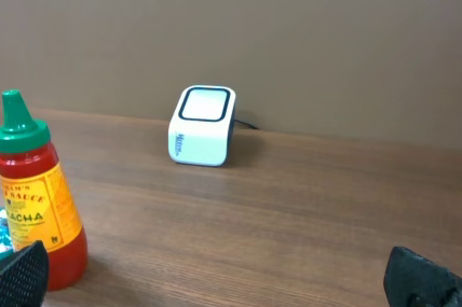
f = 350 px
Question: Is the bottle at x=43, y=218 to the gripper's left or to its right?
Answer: left

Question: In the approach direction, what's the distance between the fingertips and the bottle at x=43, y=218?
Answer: 0.157 meters

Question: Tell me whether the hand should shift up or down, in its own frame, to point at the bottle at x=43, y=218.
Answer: down

